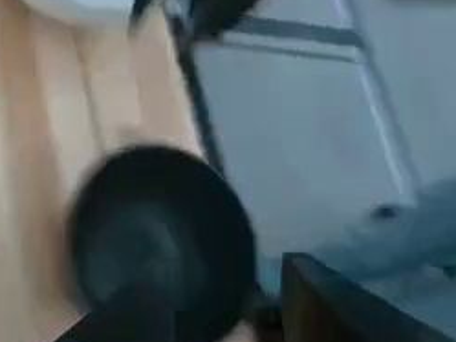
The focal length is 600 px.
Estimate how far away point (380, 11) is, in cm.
248.7
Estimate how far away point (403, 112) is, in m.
2.32
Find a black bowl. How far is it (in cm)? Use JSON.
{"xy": [158, 225], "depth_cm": 46.0}
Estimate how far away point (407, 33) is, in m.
2.55
